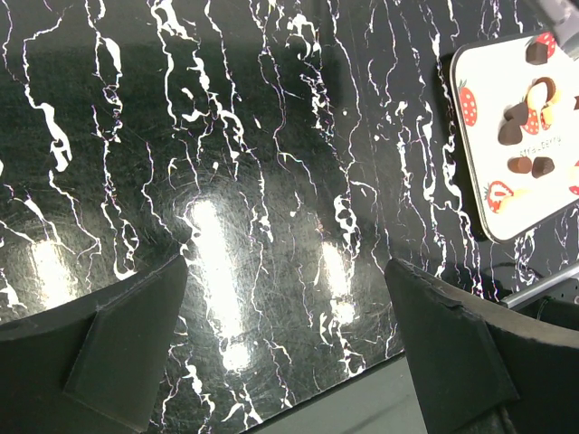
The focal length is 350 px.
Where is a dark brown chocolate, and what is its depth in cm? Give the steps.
Location: (537, 50)
Edges: (536, 42), (536, 64)
Apparent span = 64 - 42 = 22 px
Physical span: about 3.1 cm
Distance = focal length * physical span / apparent span = 350 * 3.1 / 22 = 49.3 cm
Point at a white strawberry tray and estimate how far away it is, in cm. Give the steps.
Location: (493, 77)
Edges: (507, 38), (544, 219)
Apparent span = sqrt((544 - 507)^2 + (219 - 38)^2) = 185 px
Physical span: about 26.6 cm
Distance = focal length * physical span / apparent span = 350 * 26.6 / 185 = 50.3 cm
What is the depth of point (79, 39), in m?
0.278
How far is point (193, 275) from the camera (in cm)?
32.0
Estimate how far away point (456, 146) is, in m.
0.457
